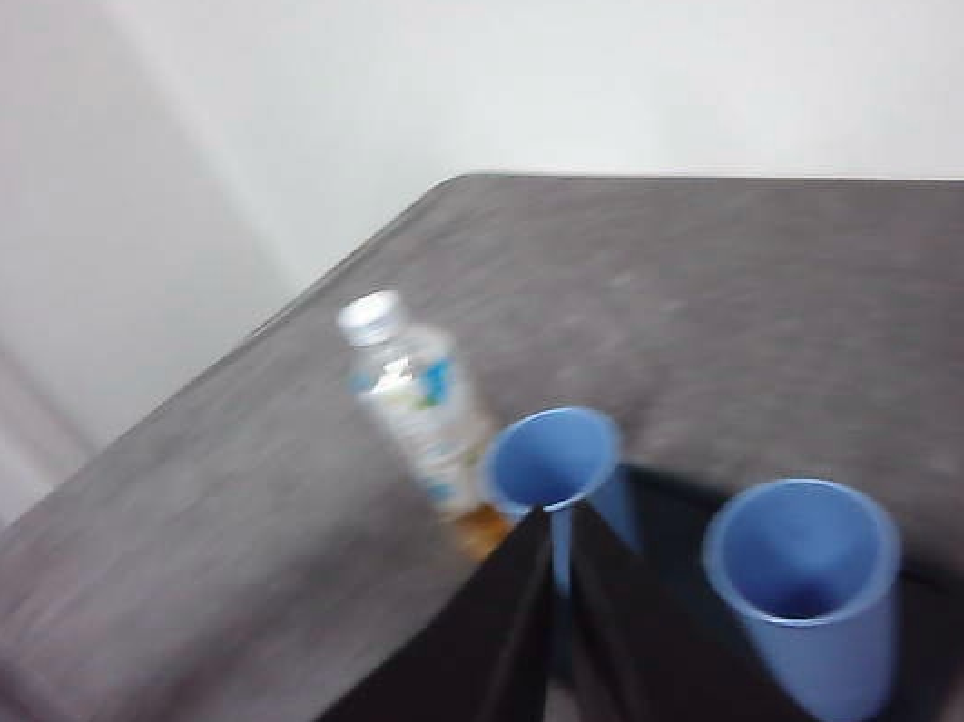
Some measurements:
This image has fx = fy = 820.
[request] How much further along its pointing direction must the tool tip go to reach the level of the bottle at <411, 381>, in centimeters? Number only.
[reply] 34
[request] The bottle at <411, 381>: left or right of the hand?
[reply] left
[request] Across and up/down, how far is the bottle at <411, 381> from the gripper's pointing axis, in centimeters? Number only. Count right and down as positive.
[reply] (-9, 13)
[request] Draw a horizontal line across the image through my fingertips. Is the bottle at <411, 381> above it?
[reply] yes
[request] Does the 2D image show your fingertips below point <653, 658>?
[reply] no
